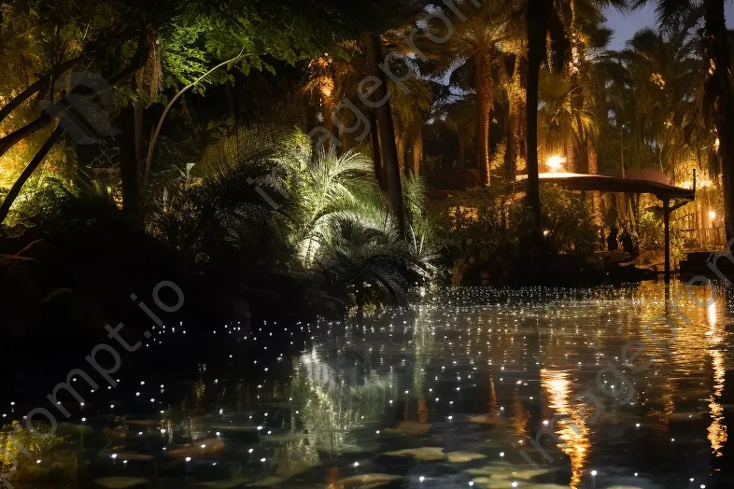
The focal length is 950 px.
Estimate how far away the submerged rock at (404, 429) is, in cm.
688.3
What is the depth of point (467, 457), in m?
5.95
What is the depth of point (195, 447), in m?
6.32
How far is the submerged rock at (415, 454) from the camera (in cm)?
606.2
